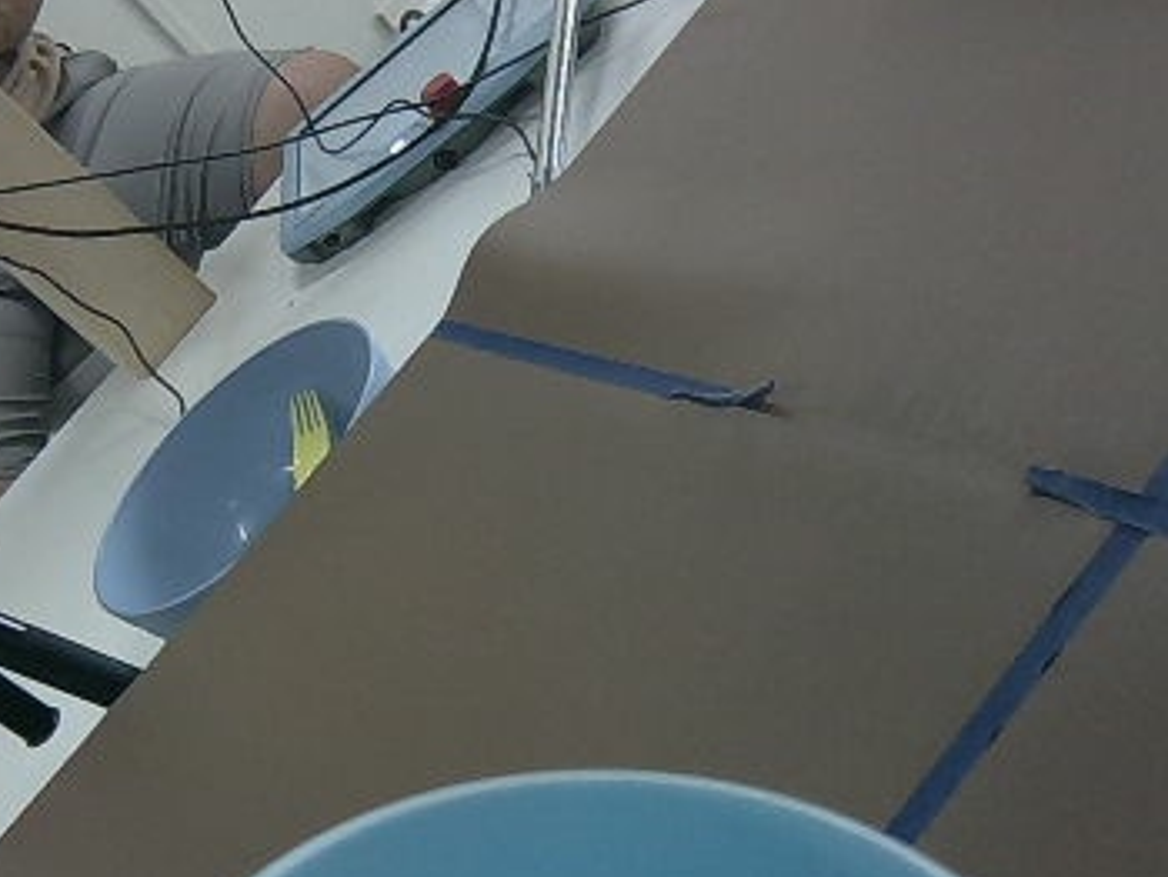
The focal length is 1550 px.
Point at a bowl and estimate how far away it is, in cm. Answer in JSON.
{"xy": [208, 491], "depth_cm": 87.3}
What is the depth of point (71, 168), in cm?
120.6
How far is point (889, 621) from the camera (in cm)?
42.4
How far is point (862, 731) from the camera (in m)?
0.406
